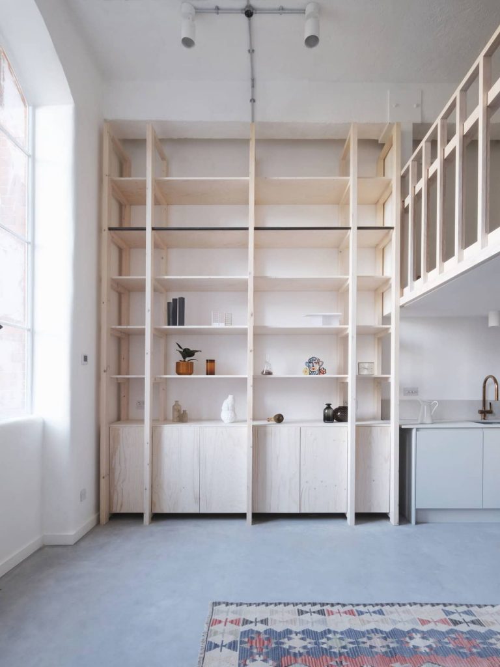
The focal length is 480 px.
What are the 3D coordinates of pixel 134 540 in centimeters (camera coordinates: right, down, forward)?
(-85, 152, 350)

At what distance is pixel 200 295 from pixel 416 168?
2.15m

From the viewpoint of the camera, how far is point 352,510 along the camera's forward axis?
12.7ft

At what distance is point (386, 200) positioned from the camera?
14.2 ft

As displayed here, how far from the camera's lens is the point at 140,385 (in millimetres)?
4453

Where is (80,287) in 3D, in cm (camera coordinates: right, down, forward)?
(-128, -35, 360)

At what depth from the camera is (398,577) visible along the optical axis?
113 inches

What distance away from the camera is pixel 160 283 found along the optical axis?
4.25 m

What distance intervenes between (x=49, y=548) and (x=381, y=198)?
3927mm

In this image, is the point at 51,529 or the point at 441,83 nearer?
the point at 51,529

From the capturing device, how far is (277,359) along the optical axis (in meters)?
4.48

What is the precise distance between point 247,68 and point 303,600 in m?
3.90

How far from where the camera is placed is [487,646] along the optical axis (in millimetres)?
2125

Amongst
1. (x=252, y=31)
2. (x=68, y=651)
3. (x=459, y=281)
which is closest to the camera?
(x=68, y=651)

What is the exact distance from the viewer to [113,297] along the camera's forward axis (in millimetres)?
4301

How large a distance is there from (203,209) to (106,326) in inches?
58.2

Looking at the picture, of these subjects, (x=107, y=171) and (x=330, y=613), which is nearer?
(x=330, y=613)

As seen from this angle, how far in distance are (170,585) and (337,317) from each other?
2.42m

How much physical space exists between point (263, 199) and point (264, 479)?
2502 mm

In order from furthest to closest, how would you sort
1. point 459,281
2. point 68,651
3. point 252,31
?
point 252,31, point 459,281, point 68,651

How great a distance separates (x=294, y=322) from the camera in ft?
14.8

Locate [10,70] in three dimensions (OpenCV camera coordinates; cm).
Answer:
(-164, -180, 325)

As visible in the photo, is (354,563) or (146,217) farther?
(146,217)
